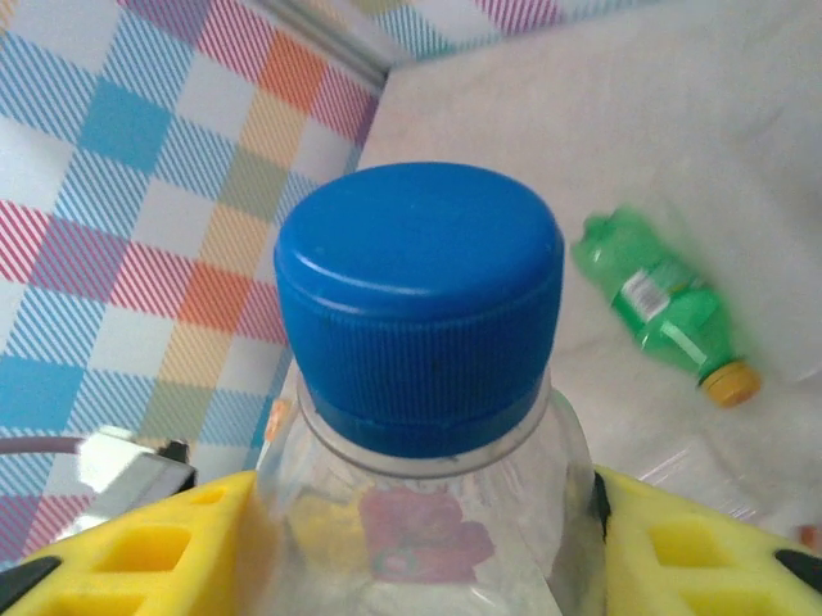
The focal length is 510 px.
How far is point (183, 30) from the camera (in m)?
0.635
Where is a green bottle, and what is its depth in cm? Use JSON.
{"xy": [677, 320], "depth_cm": 32.0}
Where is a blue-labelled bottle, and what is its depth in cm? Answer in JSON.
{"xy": [427, 474], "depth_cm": 6.6}
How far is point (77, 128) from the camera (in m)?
0.587
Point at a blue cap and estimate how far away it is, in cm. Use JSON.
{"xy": [418, 268], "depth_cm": 5.8}
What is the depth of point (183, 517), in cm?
7.3
